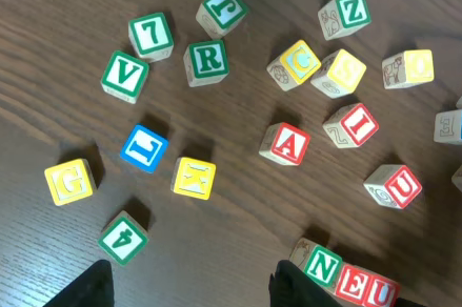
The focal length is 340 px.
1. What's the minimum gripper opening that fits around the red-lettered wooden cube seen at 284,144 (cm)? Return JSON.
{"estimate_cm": 3.6}
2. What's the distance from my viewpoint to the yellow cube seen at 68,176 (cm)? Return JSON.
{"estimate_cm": 26.4}
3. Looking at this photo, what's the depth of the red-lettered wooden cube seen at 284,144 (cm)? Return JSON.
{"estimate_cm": 29.3}
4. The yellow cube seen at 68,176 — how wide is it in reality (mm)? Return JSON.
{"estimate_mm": 33}
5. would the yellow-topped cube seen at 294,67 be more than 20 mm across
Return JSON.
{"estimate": true}
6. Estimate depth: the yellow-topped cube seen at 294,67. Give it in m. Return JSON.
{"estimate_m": 0.295}
